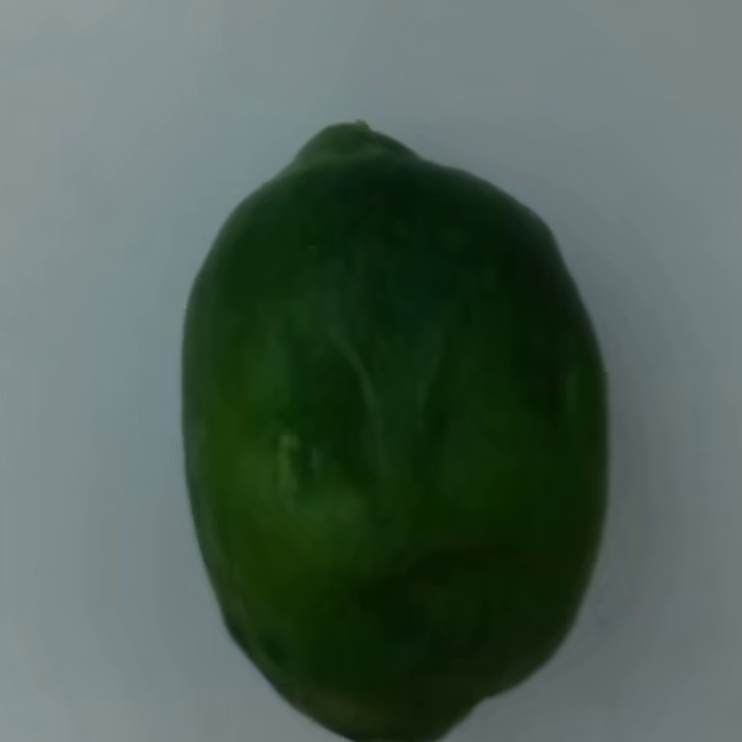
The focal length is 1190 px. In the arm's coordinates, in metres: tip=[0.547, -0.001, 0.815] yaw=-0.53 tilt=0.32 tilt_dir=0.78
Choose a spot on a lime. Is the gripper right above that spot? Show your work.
Lime: pixel (396, 430)
Going straight down, the gripper lands at: (328, 579)
Error right in the picture ~ 0.009 m
Error up in the picture ~ 0.018 m
Picture right, in the arm's axes = (cos(yaw), sin(yaw)) = (cos(-0.53), sin(-0.53)) = (0.863, -0.506)
Picture up, in the arm's axes = (-sin(yaw), cos(yaw)) = (0.506, 0.863)
Move = error right * picture right + error up * picture up = 0.009 * (0.863, -0.506) + 0.018 * (0.506, 0.863) = (0.017, 0.011) m
New position = tip + move = (0.547, -0.001) + (0.017, 0.011) = (0.564, 0.010) m
Distance to move = sqrt(0.017**2 + 0.011**2) = 0.02025 m
Lined up (within 0.02 m)? 0.02025 >= 0.02, so no
